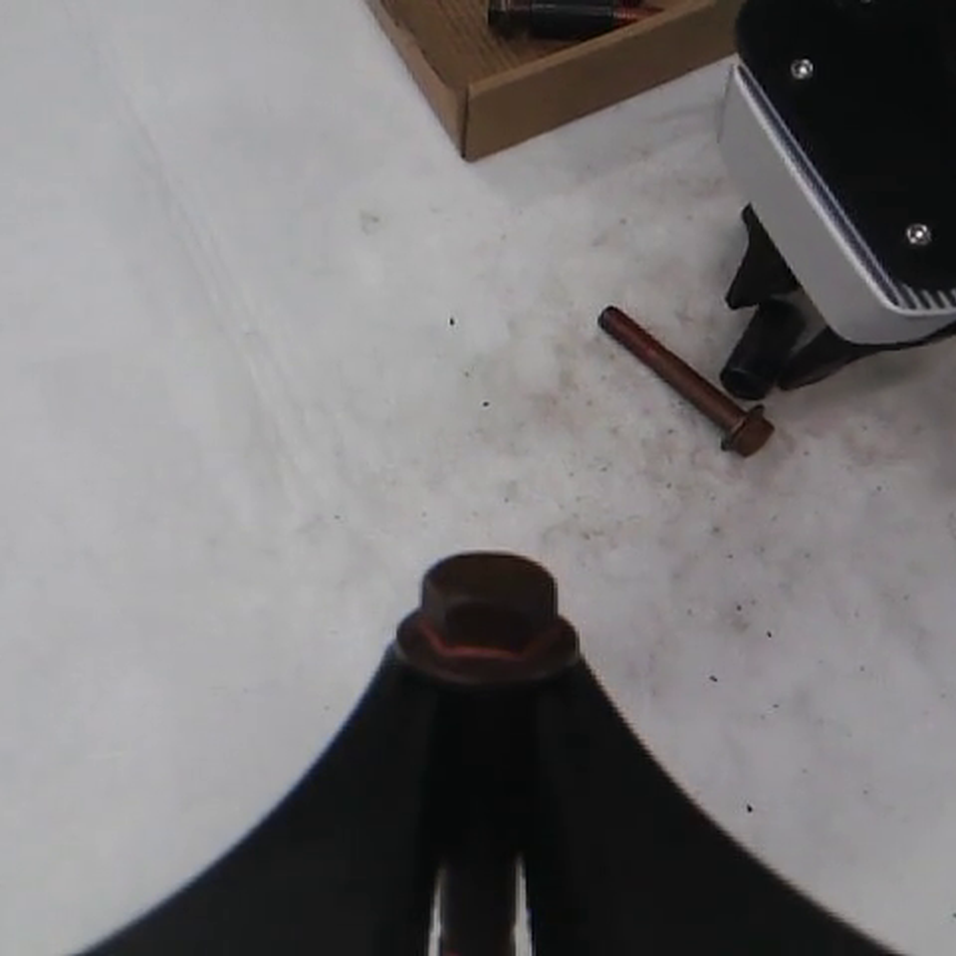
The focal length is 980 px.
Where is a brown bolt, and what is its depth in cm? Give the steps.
Location: (747, 429)
Opposite edges: (642, 327), (761, 447)
Size in pixels = sqrt((761 - 642)^2 + (447 - 327)^2) = 169 px
Actual size: about 6.1 cm
Distance from the camera = focal length * actual size / size in pixels = 980 * 6.1 / 169 = 35.4 cm
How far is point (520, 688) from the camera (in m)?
0.099
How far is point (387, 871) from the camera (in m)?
0.070
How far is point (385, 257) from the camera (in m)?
0.377
